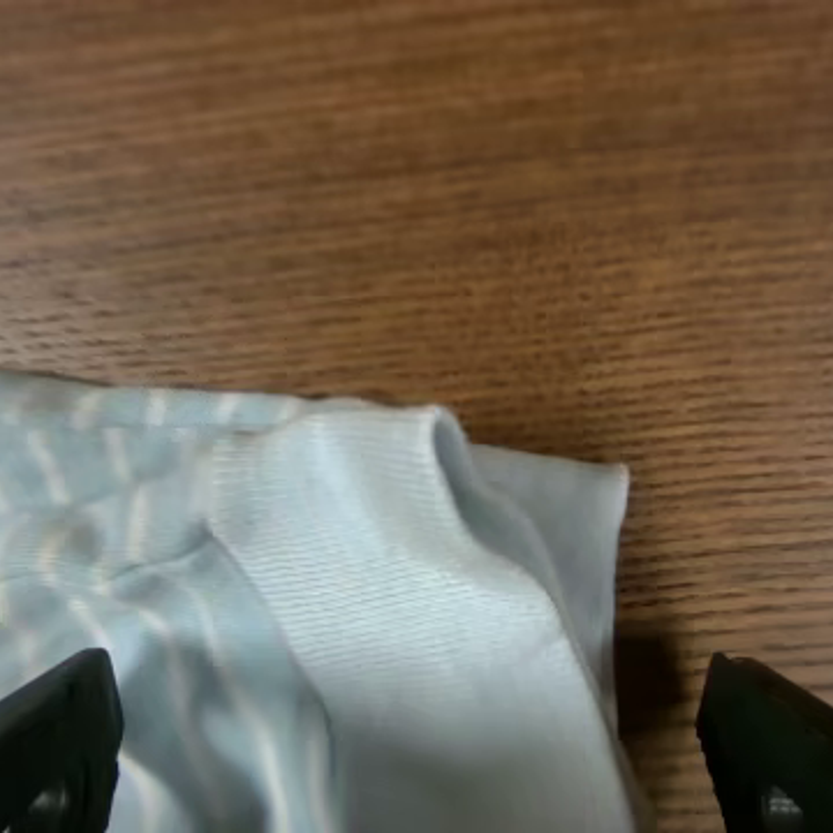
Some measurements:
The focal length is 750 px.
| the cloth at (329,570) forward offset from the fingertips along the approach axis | 1.0 centimetres |
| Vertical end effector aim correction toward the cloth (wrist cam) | up |
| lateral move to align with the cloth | left by 1.3 centimetres |
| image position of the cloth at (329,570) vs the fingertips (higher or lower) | higher |
